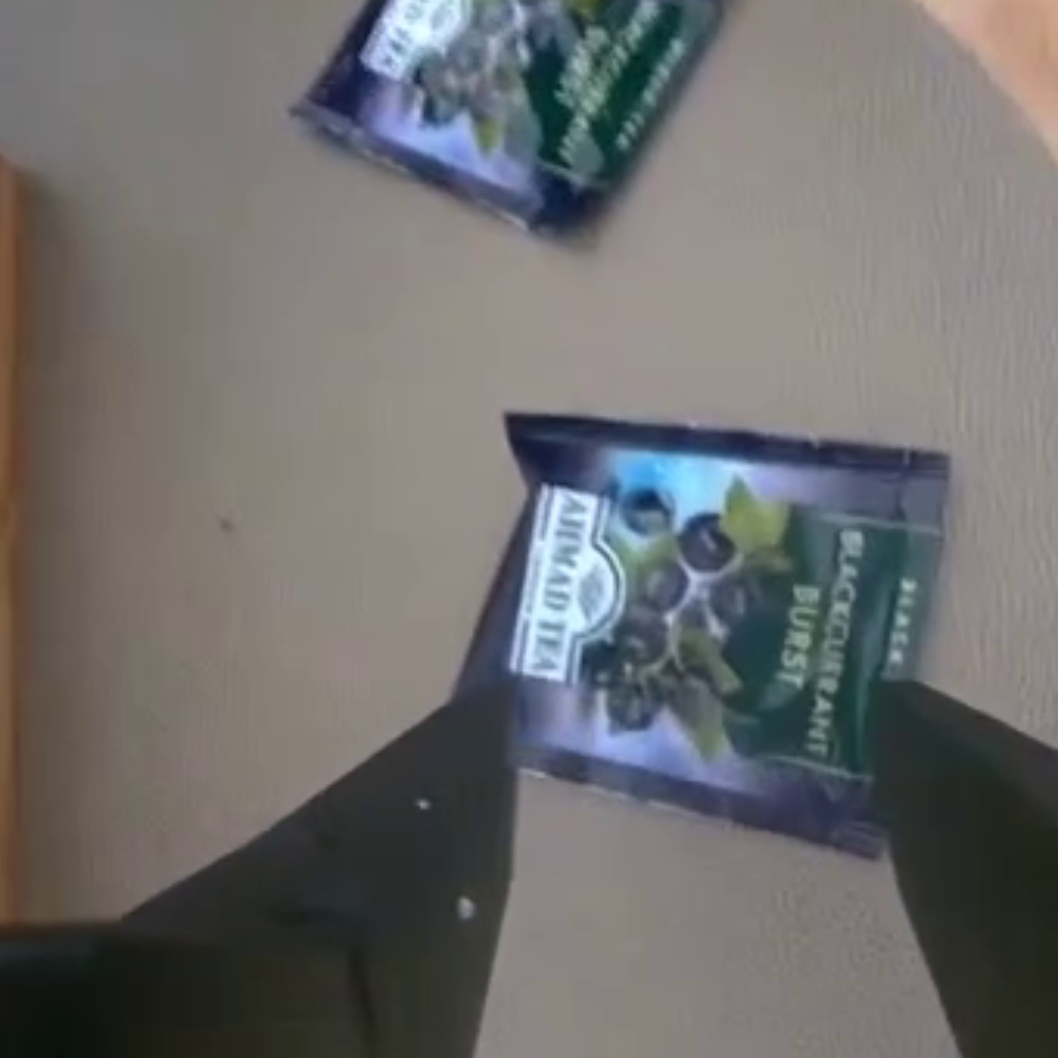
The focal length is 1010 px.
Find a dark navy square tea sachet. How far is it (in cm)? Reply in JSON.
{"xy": [720, 633], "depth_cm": 16.9}
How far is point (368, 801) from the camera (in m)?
0.074
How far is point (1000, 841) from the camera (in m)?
0.080
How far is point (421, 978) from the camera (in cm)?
7.0
